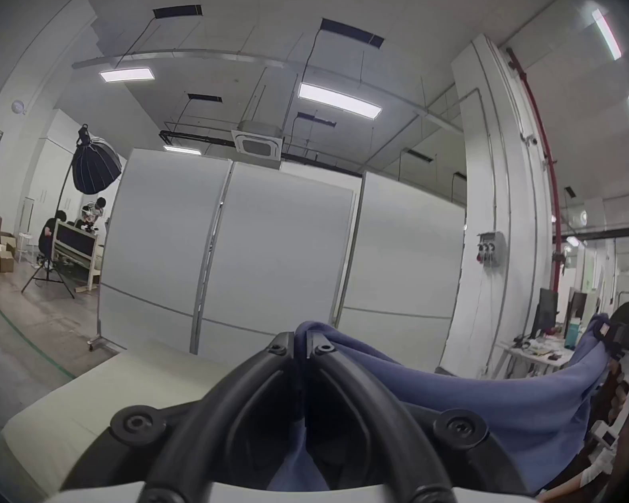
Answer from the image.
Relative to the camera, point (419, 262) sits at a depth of 183.7 cm.
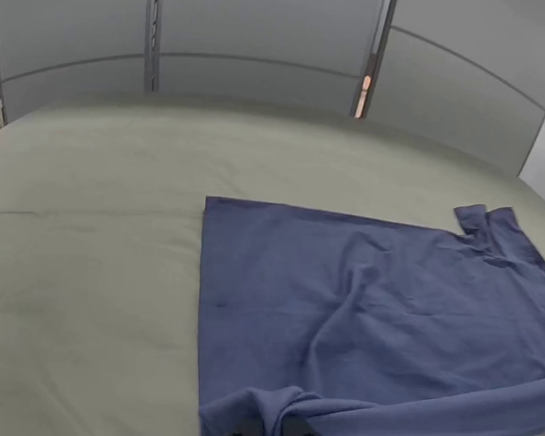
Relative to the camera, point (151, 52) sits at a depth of 122.8 cm.
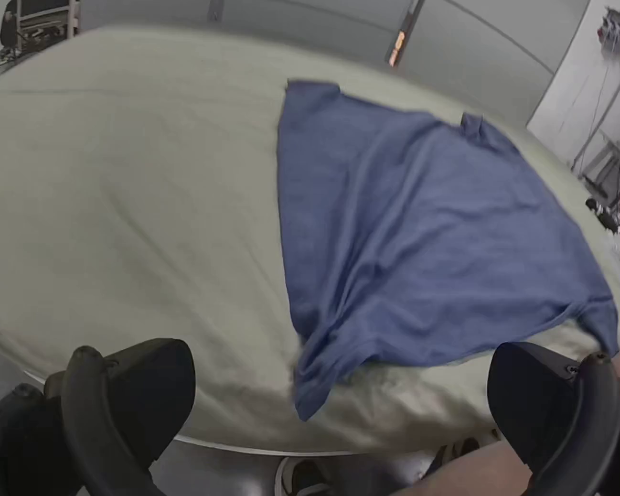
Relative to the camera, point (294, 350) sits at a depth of 16.8 cm.
